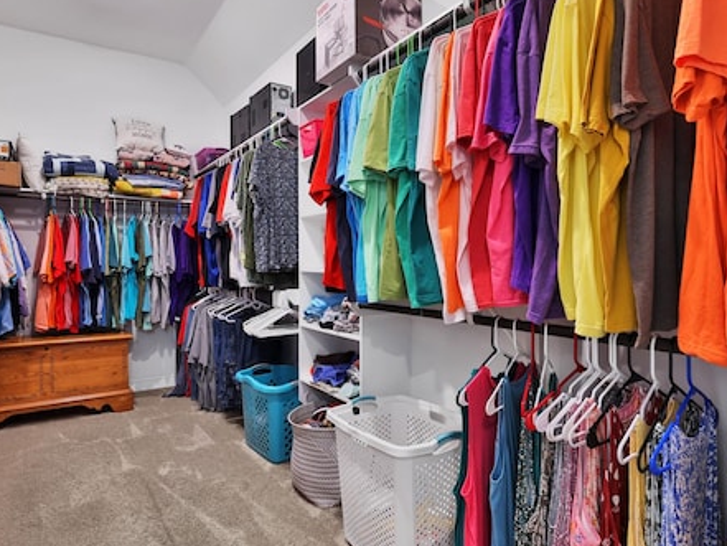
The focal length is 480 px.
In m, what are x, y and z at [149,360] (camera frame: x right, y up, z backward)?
(-1.91, -0.78, -4.25)

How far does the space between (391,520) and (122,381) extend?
109 inches

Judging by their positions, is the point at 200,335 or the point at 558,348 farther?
the point at 200,335

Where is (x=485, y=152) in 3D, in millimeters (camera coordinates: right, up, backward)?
(338, 333, -1337)

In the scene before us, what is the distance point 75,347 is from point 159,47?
254 cm

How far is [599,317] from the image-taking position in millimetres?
1046

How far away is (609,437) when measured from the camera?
1.14m

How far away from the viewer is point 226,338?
3.19m

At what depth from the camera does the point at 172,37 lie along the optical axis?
3872 millimetres

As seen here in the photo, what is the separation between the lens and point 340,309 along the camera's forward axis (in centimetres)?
241

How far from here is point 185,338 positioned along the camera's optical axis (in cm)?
368

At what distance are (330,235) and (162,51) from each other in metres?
3.18

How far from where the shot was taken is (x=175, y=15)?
11.6ft

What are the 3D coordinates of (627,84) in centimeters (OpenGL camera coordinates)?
(51, 37, -94)

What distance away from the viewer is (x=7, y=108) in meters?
3.69

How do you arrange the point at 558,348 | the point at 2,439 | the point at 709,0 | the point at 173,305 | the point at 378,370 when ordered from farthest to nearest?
1. the point at 173,305
2. the point at 2,439
3. the point at 378,370
4. the point at 558,348
5. the point at 709,0

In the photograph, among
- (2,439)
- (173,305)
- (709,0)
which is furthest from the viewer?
(173,305)

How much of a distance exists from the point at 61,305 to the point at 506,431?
3516 mm

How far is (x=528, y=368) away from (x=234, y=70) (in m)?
3.56

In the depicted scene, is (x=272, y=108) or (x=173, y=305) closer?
(x=272, y=108)

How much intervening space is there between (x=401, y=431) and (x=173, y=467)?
131 centimetres

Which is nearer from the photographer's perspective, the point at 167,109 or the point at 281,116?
the point at 281,116

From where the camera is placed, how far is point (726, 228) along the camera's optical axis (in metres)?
0.90
